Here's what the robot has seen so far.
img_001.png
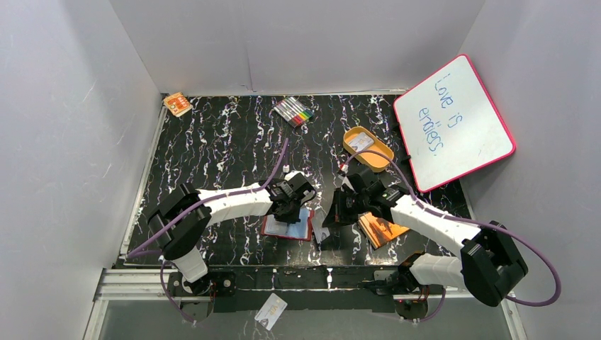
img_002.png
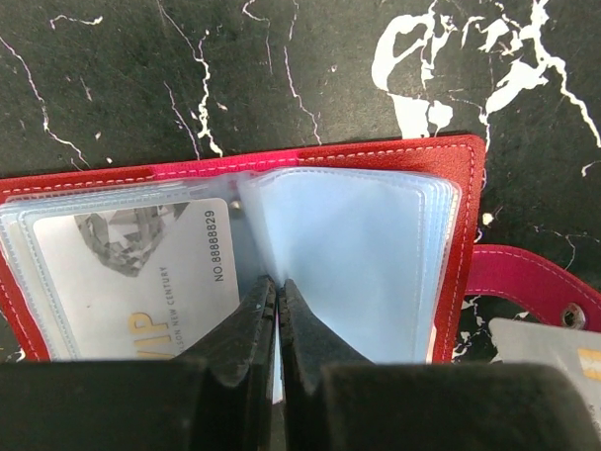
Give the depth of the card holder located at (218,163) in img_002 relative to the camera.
Approx. 5.0 in.
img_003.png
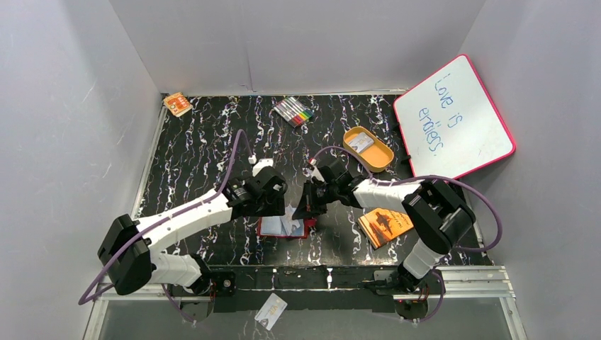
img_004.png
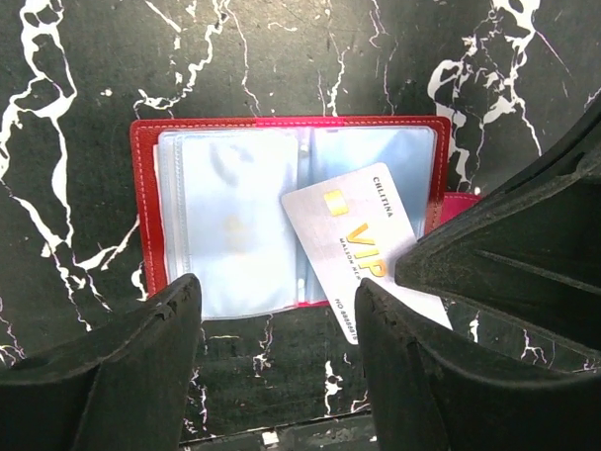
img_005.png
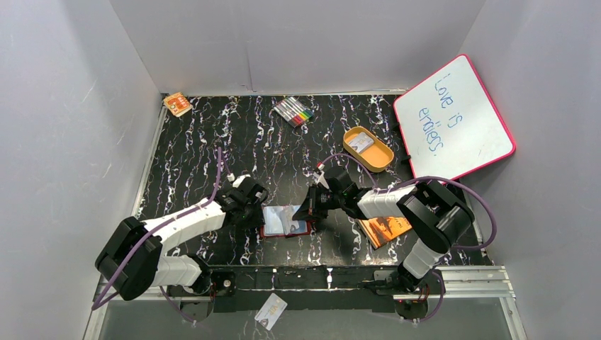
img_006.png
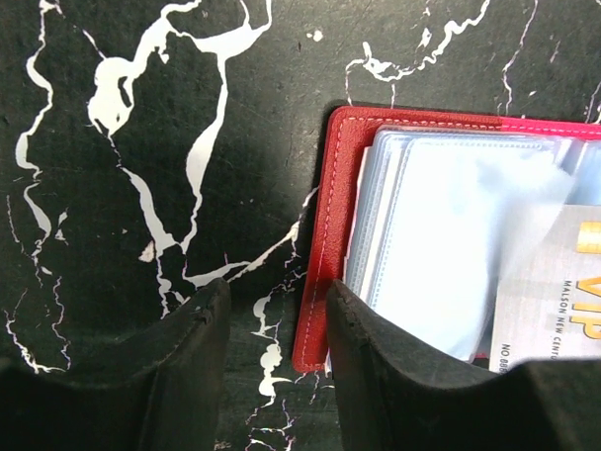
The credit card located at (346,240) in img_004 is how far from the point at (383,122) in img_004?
Approx. 2.5 in.
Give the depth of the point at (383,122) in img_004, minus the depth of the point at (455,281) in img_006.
2.5 in.
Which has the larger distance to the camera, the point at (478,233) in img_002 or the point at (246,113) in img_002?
The point at (478,233) in img_002.
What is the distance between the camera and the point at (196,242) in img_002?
Approx. 4.9 in.
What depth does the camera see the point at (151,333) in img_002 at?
Approx. 5.4 in.
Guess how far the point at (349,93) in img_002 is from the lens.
Approx. 4.9 in.
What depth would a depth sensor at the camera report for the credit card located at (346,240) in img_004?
Approx. 8.0 in.
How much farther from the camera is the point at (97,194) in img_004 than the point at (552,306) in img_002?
2.3 in.
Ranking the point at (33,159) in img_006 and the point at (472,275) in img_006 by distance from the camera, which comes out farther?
The point at (472,275) in img_006.
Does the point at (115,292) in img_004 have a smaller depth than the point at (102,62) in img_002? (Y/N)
N.
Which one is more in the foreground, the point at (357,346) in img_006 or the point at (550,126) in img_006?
The point at (357,346) in img_006.
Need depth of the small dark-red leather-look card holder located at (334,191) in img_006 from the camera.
Approx. 5.4 in.
